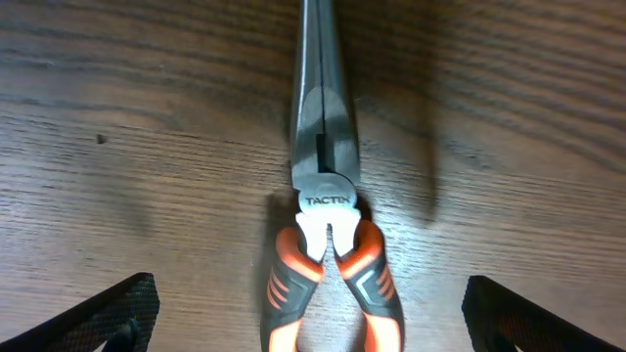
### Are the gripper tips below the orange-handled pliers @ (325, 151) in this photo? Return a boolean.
True

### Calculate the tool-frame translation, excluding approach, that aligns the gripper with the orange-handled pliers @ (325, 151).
0.4 centimetres right, then 4.2 centimetres up

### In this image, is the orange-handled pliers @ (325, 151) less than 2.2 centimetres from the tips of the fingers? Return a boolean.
False

